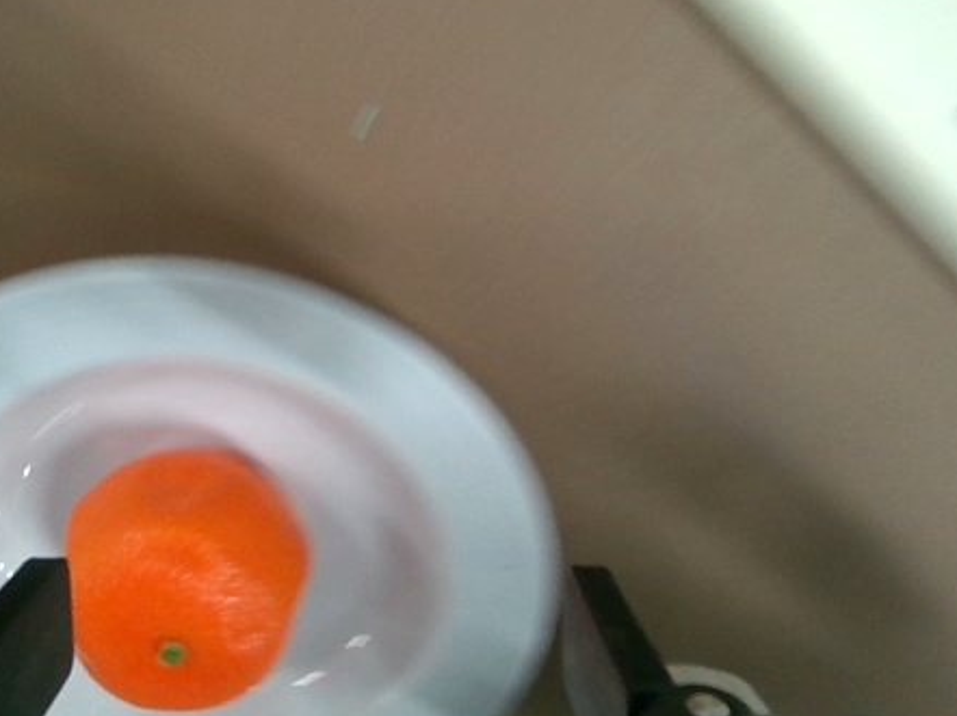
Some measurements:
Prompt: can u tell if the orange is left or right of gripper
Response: Left.

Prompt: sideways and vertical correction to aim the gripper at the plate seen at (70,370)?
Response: Left: 7.3 centimeters and up: 3.5 centimeters.

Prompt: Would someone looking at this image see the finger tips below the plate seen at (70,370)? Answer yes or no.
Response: Yes.

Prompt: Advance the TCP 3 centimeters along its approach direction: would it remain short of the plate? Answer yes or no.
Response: Yes.

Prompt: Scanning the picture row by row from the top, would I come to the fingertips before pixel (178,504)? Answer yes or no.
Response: No.

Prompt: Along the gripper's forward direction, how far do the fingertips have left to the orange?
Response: 5.4 centimeters.

